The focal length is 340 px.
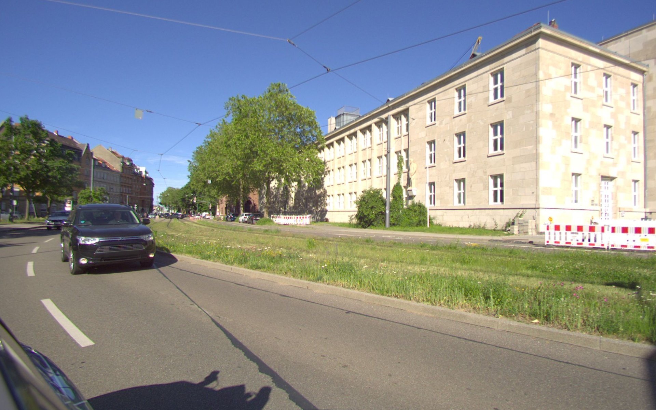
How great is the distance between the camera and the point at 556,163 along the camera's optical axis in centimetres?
2104

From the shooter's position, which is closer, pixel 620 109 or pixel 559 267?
pixel 559 267

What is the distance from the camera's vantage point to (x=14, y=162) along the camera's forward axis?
33.8 meters

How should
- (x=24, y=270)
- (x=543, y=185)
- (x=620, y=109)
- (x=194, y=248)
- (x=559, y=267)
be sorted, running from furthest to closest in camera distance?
(x=620, y=109) → (x=543, y=185) → (x=194, y=248) → (x=24, y=270) → (x=559, y=267)

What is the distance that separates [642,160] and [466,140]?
12.2 m

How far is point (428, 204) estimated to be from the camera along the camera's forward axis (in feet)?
97.1

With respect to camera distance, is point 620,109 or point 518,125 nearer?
point 518,125

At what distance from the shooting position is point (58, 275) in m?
7.90

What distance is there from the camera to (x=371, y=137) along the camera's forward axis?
38986 mm

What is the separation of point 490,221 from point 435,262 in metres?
16.6

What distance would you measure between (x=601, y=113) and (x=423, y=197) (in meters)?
13.3

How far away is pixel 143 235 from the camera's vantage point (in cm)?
924

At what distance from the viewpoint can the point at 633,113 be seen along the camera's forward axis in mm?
24857

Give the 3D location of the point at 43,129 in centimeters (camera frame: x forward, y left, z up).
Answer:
(3927, 3215, 831)

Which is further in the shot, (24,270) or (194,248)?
(194,248)

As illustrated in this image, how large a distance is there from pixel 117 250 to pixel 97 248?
1.50 feet

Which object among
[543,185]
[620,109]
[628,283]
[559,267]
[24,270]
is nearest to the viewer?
[628,283]

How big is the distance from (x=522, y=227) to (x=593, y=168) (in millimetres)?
7174

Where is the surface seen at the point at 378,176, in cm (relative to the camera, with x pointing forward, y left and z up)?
(3699, -606, 291)

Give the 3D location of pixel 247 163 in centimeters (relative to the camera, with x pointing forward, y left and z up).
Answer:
(4097, 907, 466)

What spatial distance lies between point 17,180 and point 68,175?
21.1ft

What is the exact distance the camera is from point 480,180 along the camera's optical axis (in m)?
24.4

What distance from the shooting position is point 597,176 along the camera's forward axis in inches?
896
